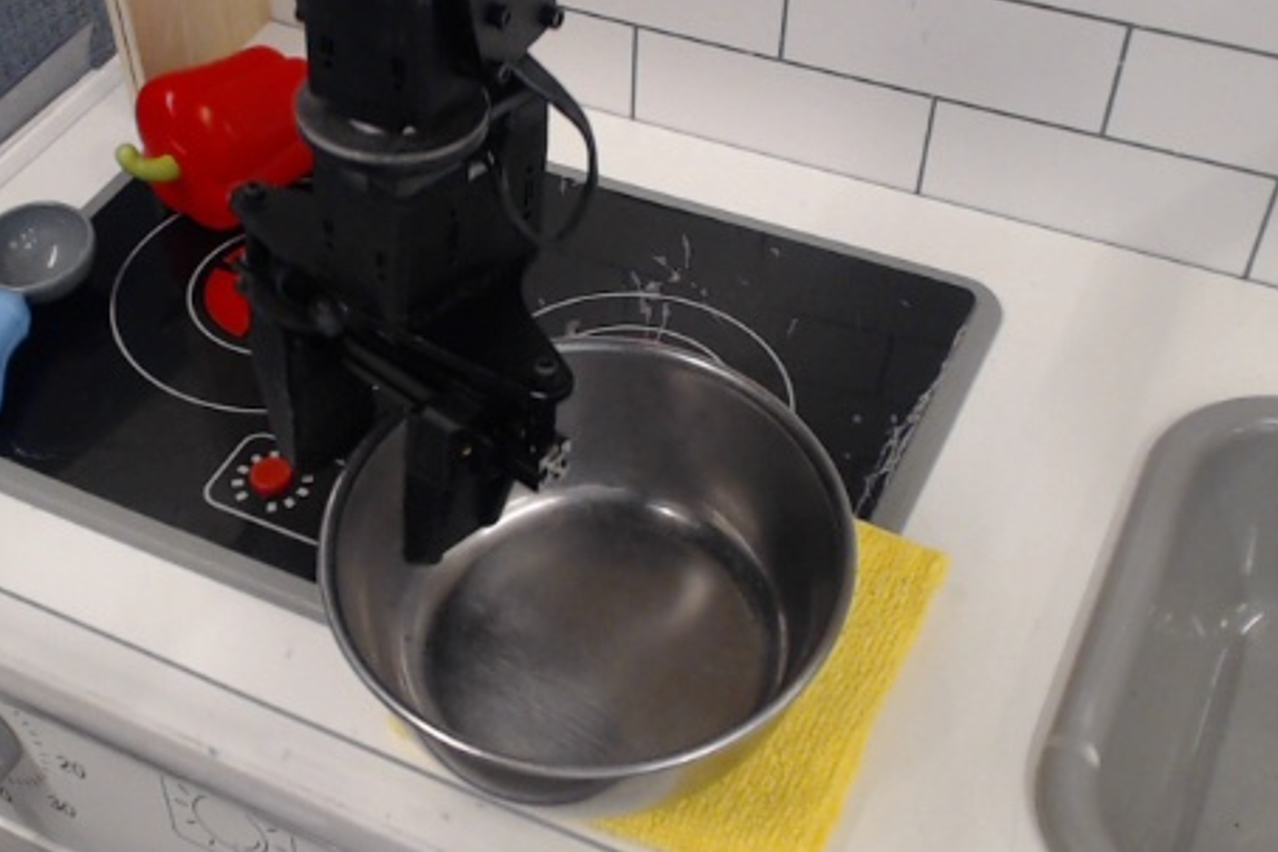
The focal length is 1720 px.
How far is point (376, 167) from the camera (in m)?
0.336
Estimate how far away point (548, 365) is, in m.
0.358
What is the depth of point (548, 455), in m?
0.365
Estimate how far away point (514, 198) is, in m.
0.373
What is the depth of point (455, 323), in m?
0.368
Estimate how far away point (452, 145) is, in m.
0.338
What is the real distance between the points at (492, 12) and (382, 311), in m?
0.072
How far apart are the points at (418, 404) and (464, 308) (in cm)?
2.7
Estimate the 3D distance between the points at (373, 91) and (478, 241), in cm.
4.8
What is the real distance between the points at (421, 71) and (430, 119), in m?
0.011
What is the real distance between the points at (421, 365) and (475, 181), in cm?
4.7
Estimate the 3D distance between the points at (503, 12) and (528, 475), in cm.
9.8
